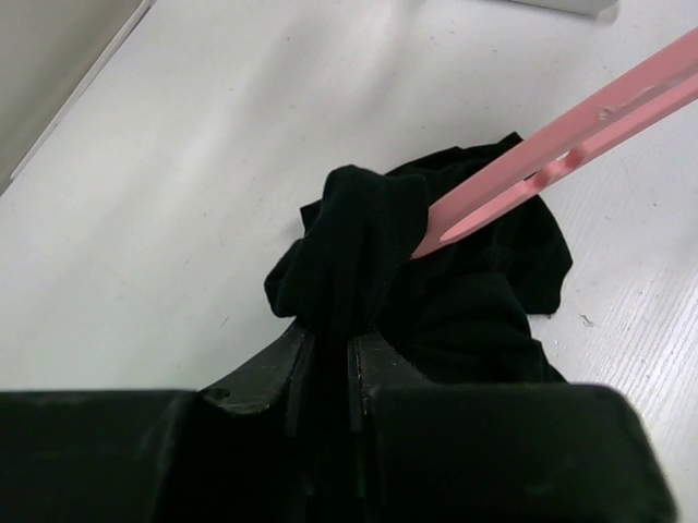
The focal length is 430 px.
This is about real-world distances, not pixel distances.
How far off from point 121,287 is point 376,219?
32.4 cm

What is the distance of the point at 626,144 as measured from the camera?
0.35 metres

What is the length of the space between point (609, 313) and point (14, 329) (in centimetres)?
49.4

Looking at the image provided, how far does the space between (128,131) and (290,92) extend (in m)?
0.17

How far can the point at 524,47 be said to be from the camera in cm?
38.3

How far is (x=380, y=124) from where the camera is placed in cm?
38.0

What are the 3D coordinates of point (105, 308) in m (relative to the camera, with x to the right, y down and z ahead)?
(-0.214, 0.036, 0.368)

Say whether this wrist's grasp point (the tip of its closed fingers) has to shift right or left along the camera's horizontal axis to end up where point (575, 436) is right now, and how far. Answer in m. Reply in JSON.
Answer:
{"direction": "right", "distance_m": 0.022}

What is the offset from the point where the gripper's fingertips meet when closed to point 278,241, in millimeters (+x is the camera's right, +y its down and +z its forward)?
(-56, -39, 214)

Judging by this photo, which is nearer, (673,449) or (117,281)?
(673,449)

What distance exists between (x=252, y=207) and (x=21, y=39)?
268mm

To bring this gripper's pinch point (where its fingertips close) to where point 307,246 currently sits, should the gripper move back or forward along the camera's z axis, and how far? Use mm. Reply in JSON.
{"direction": "back", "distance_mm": 27}

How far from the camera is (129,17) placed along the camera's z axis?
453 millimetres

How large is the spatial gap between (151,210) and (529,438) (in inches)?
16.20

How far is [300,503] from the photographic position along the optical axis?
0.08m

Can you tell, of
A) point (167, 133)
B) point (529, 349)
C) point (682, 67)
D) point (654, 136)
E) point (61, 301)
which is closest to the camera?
point (682, 67)

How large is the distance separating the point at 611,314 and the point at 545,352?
2.25 inches

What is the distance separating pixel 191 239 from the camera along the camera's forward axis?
0.37 metres

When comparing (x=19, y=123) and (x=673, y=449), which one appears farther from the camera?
(x=19, y=123)

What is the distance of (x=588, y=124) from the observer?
0.10 meters

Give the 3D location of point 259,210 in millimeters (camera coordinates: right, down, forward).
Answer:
(-81, -50, 373)

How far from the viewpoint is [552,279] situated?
0.32 m

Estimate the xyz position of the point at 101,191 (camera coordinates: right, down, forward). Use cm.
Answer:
(-23.6, -7.2, 40.0)

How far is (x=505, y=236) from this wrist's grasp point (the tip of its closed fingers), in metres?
0.22

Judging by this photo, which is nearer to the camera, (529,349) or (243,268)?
(529,349)

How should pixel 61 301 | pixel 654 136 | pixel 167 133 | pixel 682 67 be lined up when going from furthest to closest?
pixel 167 133, pixel 61 301, pixel 654 136, pixel 682 67

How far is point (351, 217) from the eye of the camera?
0.12 m
